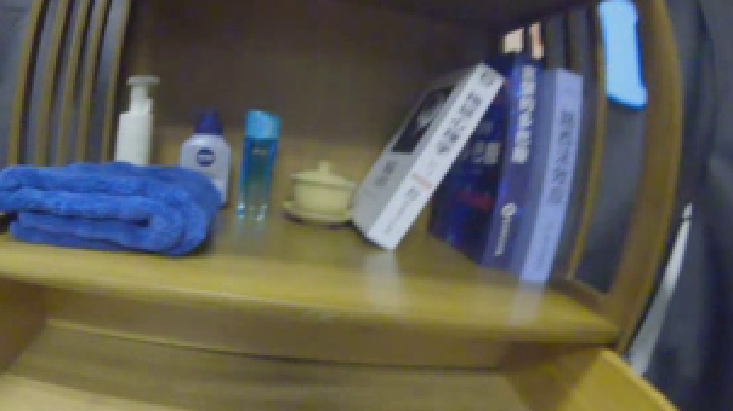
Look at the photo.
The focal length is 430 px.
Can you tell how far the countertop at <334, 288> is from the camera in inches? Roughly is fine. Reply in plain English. Maybe 12 inches.
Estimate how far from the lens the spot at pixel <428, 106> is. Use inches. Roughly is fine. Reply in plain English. Approximately 21 inches.
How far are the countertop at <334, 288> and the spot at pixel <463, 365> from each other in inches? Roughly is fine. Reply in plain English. Approximately 9 inches.
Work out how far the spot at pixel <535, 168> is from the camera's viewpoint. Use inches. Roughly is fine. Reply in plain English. I'd say 17 inches.
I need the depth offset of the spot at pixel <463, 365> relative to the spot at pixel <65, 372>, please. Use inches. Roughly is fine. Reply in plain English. 6 inches more distance.
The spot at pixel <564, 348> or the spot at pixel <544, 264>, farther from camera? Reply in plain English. That would be the spot at pixel <544, 264>.
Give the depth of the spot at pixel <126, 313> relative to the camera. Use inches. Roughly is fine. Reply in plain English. About 13 inches.
